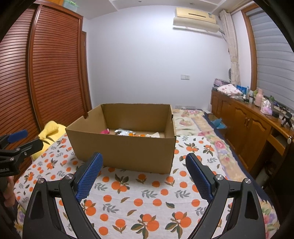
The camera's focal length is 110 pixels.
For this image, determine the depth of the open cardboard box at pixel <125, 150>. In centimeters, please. about 26.1 cm
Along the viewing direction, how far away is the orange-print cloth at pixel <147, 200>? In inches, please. about 8.3 in
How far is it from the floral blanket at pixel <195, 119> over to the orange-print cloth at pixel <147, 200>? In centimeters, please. about 117.1 cm
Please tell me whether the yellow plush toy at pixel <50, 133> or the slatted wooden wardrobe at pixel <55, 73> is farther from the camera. the slatted wooden wardrobe
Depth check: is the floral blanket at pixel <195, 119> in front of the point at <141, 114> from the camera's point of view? nope
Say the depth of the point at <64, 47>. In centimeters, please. about 73.7 cm
